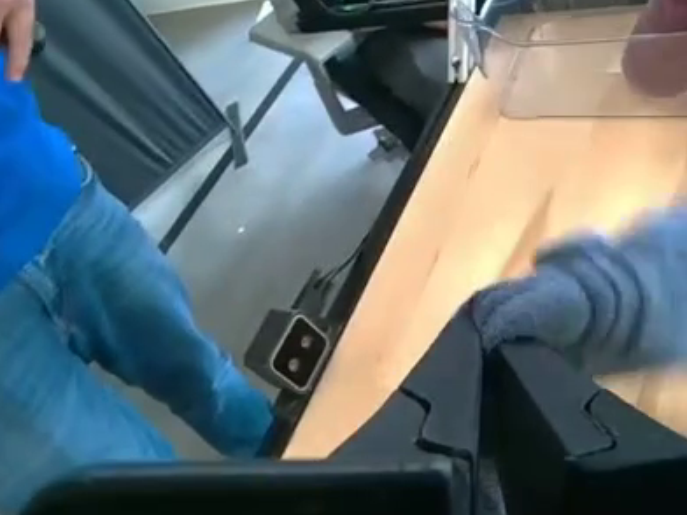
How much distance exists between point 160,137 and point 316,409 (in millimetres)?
2072

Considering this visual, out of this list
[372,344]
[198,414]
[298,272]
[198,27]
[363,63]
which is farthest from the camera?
[198,27]

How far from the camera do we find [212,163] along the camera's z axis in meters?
2.337

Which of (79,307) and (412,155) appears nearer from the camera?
(412,155)

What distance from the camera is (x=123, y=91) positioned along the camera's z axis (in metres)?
2.134

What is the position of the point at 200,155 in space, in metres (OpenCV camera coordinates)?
(-0.569, -0.420, 2.420)

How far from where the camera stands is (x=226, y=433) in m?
1.039

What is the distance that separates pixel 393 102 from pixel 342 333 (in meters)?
1.002

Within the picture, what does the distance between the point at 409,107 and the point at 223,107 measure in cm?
145.7

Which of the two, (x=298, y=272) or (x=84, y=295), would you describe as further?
(x=298, y=272)

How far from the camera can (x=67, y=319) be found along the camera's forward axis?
2.558 feet

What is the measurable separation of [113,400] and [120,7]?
1632mm

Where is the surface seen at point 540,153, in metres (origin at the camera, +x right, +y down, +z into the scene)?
(0.164, -0.087, 0.451)

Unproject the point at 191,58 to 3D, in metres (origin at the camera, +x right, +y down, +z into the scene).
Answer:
(-0.767, -1.028, 3.046)

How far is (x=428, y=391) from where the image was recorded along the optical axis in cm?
7.3

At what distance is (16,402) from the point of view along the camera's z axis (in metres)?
0.695

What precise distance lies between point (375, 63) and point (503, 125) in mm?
875

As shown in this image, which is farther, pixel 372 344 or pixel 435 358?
pixel 372 344

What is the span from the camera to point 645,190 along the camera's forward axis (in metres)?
0.383

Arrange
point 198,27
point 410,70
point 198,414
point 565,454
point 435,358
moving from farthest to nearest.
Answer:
1. point 198,27
2. point 410,70
3. point 198,414
4. point 435,358
5. point 565,454

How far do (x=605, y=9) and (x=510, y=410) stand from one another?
0.567 meters

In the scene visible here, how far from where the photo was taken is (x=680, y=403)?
294 mm

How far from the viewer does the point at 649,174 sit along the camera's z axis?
0.389m
